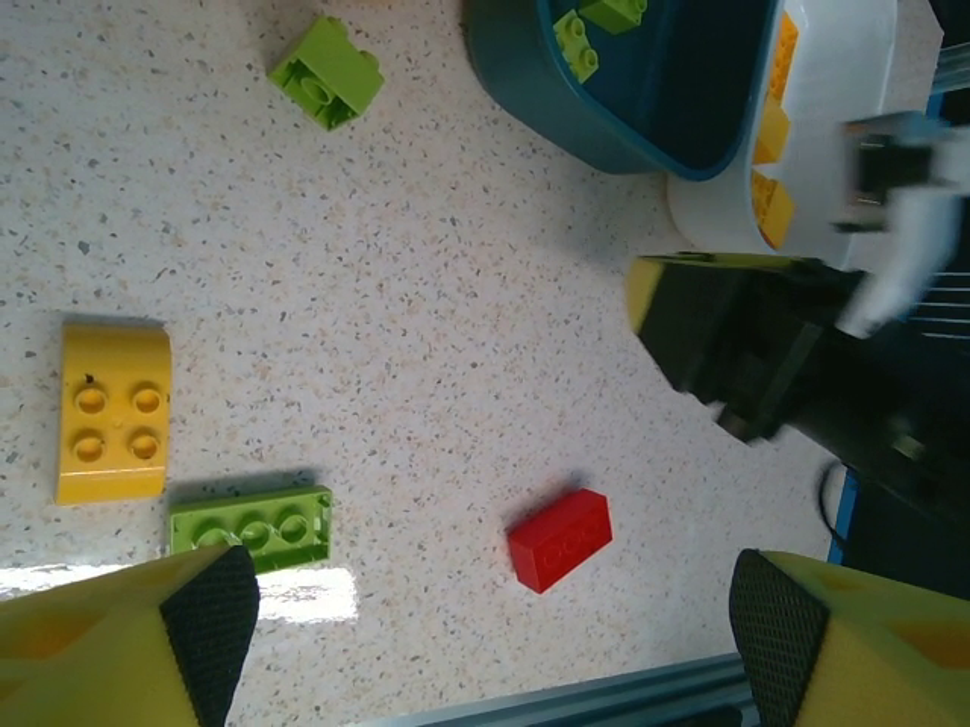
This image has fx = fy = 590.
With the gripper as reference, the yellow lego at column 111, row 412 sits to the left.
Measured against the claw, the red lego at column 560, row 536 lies right.
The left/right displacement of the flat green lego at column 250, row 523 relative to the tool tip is 9.7 cm to the left.
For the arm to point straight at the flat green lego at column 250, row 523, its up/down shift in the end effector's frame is 9.2 cm down.
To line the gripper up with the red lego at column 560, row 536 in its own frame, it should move 3.8 cm to the right and 16.9 cm down.
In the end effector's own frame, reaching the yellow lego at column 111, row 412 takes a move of 12.7 cm to the left, 3.0 cm down and 9.6 cm forward.
